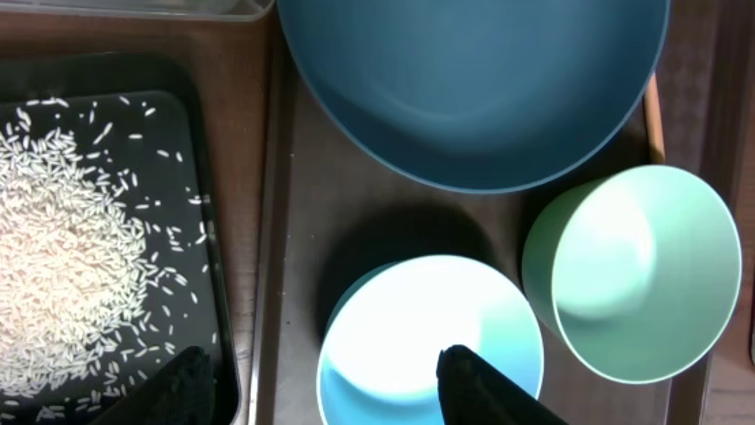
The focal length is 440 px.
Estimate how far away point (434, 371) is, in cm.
26.8
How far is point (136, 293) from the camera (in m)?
0.235
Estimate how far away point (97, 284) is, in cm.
23.0
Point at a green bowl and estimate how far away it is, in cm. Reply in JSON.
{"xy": [633, 259], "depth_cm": 28.2}
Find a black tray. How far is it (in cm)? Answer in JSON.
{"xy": [81, 78], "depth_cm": 22.3}
